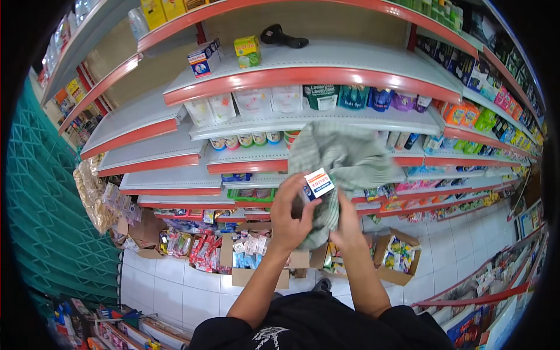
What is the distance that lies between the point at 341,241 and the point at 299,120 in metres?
0.339

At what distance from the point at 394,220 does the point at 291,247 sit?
1.385 m

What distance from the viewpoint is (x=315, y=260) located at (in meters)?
1.194

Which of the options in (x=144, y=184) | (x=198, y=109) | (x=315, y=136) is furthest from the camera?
(x=144, y=184)

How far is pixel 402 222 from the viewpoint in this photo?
1.279 meters

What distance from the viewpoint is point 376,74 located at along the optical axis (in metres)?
0.398

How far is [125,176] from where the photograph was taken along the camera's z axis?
0.930m

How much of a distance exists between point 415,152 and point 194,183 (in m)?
1.010

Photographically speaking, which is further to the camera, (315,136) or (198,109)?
(198,109)

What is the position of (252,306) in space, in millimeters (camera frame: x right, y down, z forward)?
(-60, 260, 303)

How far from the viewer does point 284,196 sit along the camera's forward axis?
268 mm

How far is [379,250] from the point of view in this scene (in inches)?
43.47

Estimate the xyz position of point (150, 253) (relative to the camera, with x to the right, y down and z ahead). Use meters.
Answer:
(-1.337, 0.735, 1.364)

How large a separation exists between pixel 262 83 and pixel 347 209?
0.377 metres

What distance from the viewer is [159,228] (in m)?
1.347

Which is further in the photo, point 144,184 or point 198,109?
point 144,184

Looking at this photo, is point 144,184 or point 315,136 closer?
point 315,136

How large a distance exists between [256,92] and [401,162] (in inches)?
27.23

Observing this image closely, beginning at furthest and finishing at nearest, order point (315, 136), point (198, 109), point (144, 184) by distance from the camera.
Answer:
point (144, 184)
point (198, 109)
point (315, 136)

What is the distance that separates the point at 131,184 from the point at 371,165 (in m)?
1.318

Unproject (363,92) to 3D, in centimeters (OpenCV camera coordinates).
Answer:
(24.3, -26.3, 44.3)

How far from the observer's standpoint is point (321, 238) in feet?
1.050

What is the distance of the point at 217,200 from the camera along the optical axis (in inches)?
34.80
